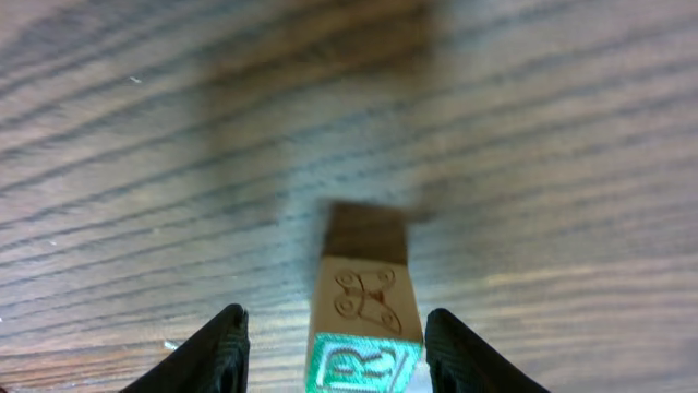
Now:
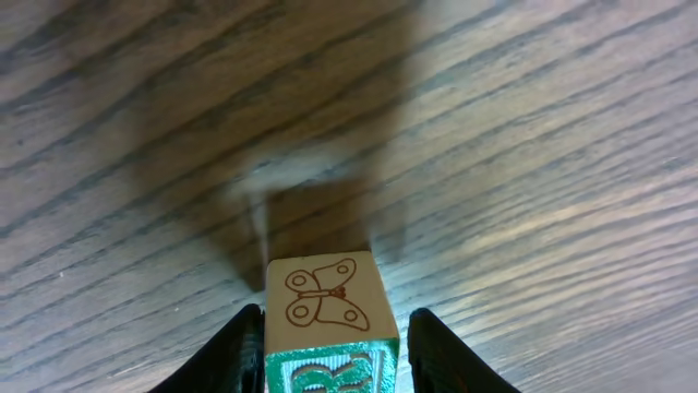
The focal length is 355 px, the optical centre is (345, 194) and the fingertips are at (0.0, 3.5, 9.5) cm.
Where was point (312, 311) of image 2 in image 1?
[355, 307]
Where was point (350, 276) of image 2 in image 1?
[389, 285]
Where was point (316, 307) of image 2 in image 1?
[359, 304]
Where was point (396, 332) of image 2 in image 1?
[422, 339]
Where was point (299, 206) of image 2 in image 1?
[358, 217]
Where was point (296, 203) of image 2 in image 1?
[357, 214]
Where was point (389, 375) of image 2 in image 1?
[407, 372]
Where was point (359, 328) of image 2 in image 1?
[393, 330]
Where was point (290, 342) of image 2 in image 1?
[335, 327]
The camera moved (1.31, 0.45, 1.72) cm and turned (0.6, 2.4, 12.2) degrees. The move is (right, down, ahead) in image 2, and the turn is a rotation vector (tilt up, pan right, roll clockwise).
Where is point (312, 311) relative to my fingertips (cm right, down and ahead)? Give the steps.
In image 1: (355, 307)
Lens distortion: small
With the camera's turn undone = (355, 307) rotated by (-0.6, -2.4, -12.2) degrees = (364, 308)
Parallax in x = 364 - 312 = 52 px
Pixels from centre = 364 - 345 = 19 px
Depth = (focal length × move right - pixels from centre × move ahead) / parallax = (355 × 1.31 - 19 × 1.72) / 52 = (465.05 - 32.68) / 52 = 432.37 / 52 = 8.3 cm
Right of the camera = (x - centre x) × depth / focal length = (312 - 345) × 8.3 / 355 = -0.8 cm
Down from the camera = (y - centre y) × depth / focal length = (311 - 194) × 8.3 / 355 = 2.7 cm
Offset = (right, down, depth) - fingertips = (-0.8, 2.7, 8.3) - (0.0, 3.5, 9.5) = (-0.8, -0.8, -1.2) cm
If I closed now, would that point be between the fingertips? maybe
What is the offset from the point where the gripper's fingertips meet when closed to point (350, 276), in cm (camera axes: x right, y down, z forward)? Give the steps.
In image 1: (389, 285)
Lens distortion: small
With the camera's turn undone = (389, 285) rotated by (-0.6, -2.4, -12.2) degrees = (393, 279)
Parallax in x = 393 - 350 = 43 px
Pixels from centre = 393 - 345 = 48 px
Depth = (focal length × move right - pixels from centre × move ahead) / parallax = (355 × 1.31 - 48 × 1.72) / 43 = (465.05 - 82.56) / 43 = 382.49 / 43 = 8.9 cm
Right of the camera = (x - centre x) × depth / focal length = (350 - 345) × 8.9 / 355 = 0.1 cm
Down from the camera = (y - centre y) × depth / focal length = (276 - 194) × 8.9 / 355 = 2.1 cm
Offset = (right, down, depth) - fingertips = (0.1, 2.1, 8.9) - (0.0, 3.5, 9.5) = (0.1, -1.4, -0.6) cm
If I closed now, would that point be between the fingertips? maybe
